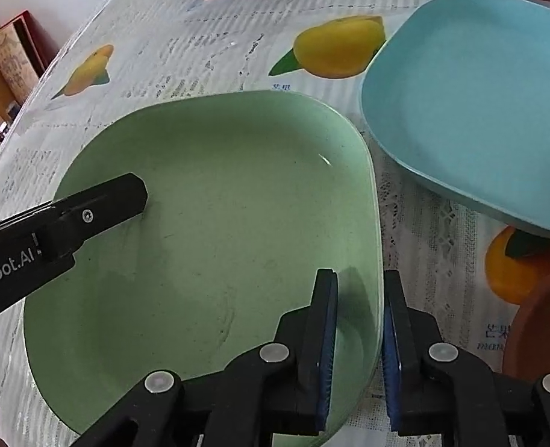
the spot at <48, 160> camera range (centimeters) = 26.1
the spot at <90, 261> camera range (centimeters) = 16.2
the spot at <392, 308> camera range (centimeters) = 9.4
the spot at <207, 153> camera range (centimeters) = 17.4
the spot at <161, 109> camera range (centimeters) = 16.7
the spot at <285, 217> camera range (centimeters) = 15.3
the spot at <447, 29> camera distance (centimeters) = 17.5
